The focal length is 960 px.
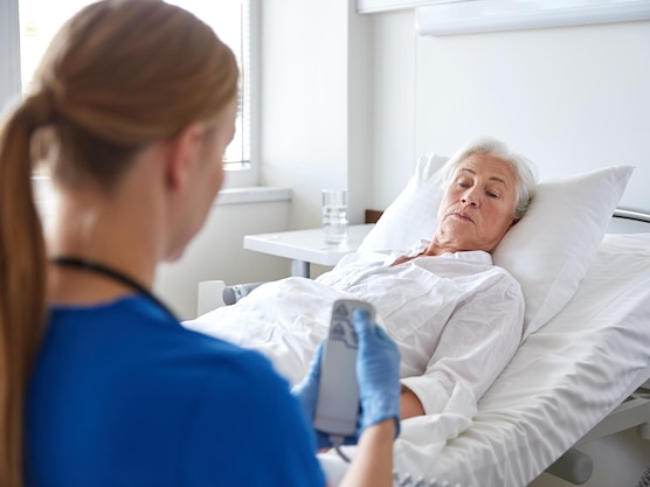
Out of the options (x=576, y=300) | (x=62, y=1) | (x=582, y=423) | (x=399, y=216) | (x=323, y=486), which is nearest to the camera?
(x=323, y=486)

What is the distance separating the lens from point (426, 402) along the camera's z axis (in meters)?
1.92

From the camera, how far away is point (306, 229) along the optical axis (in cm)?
397

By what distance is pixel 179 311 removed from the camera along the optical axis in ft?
12.3

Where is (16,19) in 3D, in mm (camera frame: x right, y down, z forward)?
(-1054, -768, 3299)

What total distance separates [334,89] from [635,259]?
1.52 meters

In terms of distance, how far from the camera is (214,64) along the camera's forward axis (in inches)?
35.0

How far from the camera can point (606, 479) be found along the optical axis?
2.83 m

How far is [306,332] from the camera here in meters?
2.11

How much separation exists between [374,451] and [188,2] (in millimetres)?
2891

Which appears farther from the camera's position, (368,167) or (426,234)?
(368,167)

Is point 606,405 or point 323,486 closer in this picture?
point 323,486

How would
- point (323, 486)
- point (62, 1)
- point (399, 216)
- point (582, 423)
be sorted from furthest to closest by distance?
point (62, 1) > point (399, 216) > point (582, 423) > point (323, 486)

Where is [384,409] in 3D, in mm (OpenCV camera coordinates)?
(75, 210, 1220)

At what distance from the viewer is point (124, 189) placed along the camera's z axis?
858 mm

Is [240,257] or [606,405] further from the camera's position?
[240,257]

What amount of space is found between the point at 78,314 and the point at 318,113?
298cm

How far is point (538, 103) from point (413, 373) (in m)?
1.27

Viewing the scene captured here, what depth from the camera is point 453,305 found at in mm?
2220

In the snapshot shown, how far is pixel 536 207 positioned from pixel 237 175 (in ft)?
5.51

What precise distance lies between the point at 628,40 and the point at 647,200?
471 millimetres

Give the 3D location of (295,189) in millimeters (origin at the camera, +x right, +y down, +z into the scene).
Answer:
(-122, -221, 3954)

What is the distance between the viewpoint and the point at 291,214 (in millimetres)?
4012
